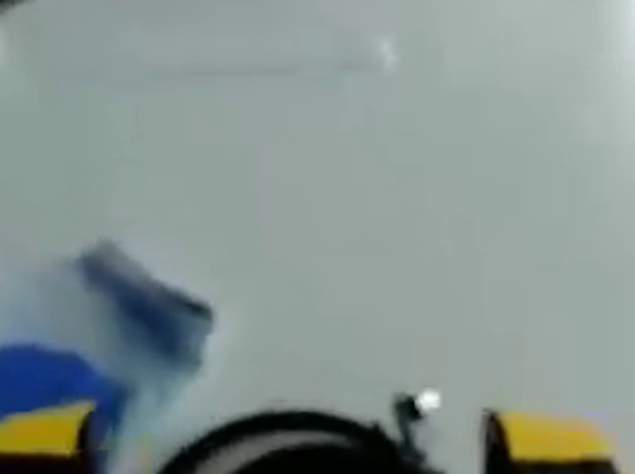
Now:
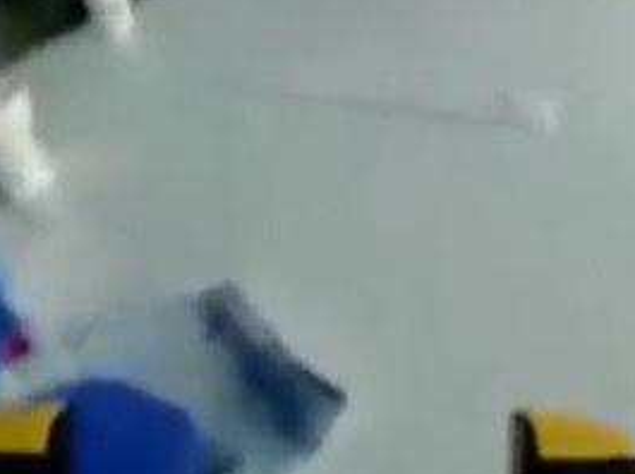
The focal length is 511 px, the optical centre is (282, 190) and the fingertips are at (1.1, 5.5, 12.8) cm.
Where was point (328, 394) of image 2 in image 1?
[198, 312]
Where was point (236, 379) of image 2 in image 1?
[118, 318]
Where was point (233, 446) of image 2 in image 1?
[127, 376]
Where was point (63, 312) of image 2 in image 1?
out of view
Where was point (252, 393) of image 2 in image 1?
[134, 326]
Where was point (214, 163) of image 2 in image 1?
[83, 145]
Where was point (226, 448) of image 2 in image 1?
[121, 379]
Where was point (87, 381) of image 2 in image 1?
out of view
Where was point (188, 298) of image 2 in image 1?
[68, 260]
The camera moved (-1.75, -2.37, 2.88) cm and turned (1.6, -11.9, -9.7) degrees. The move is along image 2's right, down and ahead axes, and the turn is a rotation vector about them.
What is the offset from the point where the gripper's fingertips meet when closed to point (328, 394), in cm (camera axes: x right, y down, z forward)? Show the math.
Match in image 1: (198, 312)
Lens distortion: too large to triangulate
Estimated depth ≈ 17.5 cm
Right of the camera ≈ 1.7 cm
Down from the camera ≈ 7.5 cm
From the fingertips = (right, down, depth) - fingertips = (1.7, 7.5, 17.5) - (1.1, 5.5, 12.8) = (0.6, 2.0, 4.7) cm
Would closing now pinch that exact spot? no
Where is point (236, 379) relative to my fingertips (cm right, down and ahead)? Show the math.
Match in image 1: (118, 318)
Lens distortion: small
Corrected for the turn = (118, 318) rotated by (-1.6, 11.9, 9.7) degrees = (209, 307)
Disparity in y = 307 - 379 = -72 px
Pixels from centre = 307 - 190 = 117 px
Depth = (focal length * move down - pixels from centre * move ahead) / disparity = (511 * (-2.37) - 117 * 2.88) / (-72) = (-1211.07 - 336.96) / (-72) = -1548.03 / (-72) = 21.5 cm
Right of the camera ≈ -2.0 cm
Down from the camera ≈ 8.4 cm
From the fingertips = (right, down, depth) - fingertips = (-2.0, 8.4, 21.5) - (1.1, 5.5, 12.8) = (-3.1, 2.9, 8.7) cm
Would closing now pinch that exact spot? no
